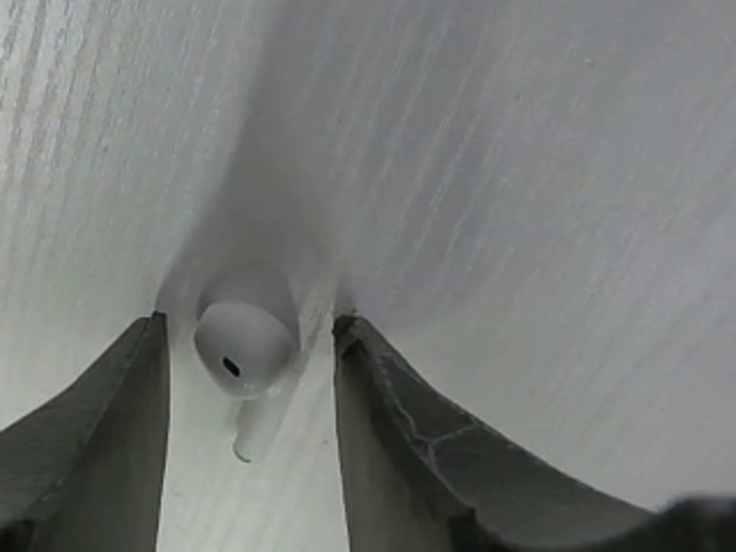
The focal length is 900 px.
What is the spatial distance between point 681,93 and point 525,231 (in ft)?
0.099

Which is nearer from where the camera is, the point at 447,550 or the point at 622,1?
the point at 447,550

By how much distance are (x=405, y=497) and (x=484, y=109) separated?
7.0 centimetres

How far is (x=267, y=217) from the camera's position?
0.141 meters

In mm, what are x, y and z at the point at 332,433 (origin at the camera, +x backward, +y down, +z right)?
(-163, 28, -7)

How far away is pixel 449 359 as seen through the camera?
15.6 centimetres

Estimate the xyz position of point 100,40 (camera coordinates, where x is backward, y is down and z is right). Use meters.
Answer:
(-0.126, -0.034, -0.039)

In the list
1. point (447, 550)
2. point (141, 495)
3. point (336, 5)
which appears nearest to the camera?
point (447, 550)

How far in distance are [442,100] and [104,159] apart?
0.052 metres

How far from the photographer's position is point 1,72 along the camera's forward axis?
0.127 metres

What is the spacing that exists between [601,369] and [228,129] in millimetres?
75

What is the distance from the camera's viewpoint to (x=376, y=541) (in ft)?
0.321

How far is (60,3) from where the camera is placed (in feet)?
0.403

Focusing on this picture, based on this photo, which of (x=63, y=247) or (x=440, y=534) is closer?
(x=440, y=534)

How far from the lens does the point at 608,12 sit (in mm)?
127

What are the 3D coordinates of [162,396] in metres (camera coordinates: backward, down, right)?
(-0.132, 0.018, -0.031)

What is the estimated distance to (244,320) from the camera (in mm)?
145

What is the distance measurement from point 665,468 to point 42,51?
0.421 feet

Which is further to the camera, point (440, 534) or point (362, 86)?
point (362, 86)

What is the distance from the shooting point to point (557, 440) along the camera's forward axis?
16.5 cm

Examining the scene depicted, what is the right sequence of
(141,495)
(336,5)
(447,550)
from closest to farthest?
(447,550)
(141,495)
(336,5)

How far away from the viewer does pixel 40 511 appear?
70mm

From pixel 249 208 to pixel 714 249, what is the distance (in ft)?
0.239
